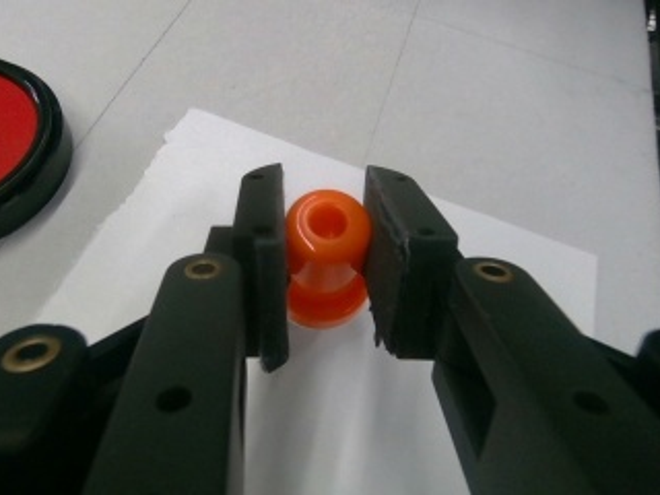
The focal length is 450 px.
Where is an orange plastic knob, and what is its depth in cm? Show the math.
Pixel: (326, 219)
Edges: (328, 190), (328, 326)
Span in the image = 326 - 190 = 136 px
Real span ≈ 3.2 cm
Depth = focal length × real span / span in the image = 450 × 3.2 / 136 = 10.6 cm
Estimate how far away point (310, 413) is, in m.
0.115
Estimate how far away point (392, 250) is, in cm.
8.7
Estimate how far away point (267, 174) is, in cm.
10.4
